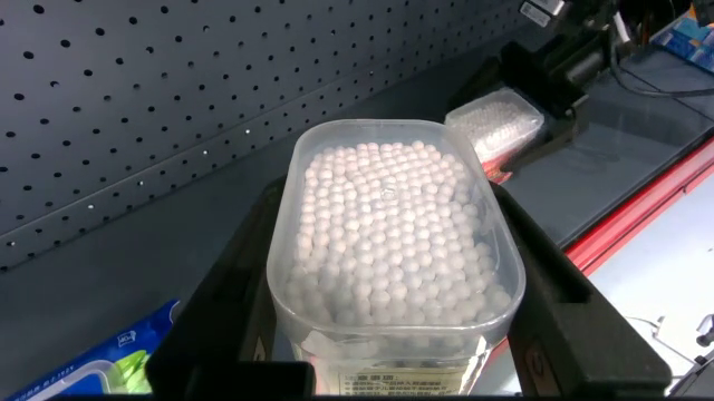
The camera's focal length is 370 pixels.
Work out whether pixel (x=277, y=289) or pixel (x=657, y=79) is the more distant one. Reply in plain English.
Probably pixel (x=657, y=79).
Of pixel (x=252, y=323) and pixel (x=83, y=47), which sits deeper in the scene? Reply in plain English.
Pixel (x=83, y=47) sits farther back.
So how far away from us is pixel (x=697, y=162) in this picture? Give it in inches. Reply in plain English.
About 17.0 inches from the camera.
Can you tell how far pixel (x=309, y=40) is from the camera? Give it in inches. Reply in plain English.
About 14.9 inches.
